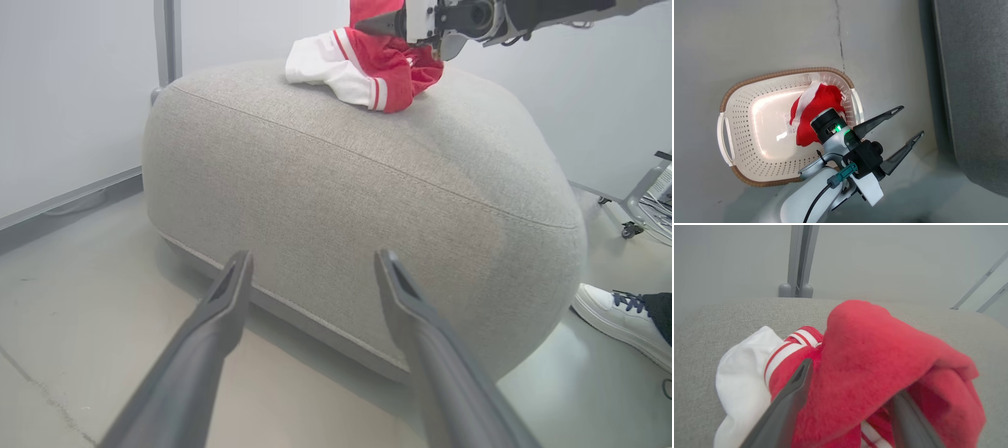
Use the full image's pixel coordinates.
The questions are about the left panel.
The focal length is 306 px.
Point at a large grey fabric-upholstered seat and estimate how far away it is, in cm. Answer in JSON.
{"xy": [355, 206], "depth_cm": 30.1}
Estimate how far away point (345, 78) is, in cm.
33.7
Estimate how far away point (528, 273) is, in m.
0.266
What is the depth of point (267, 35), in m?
0.932
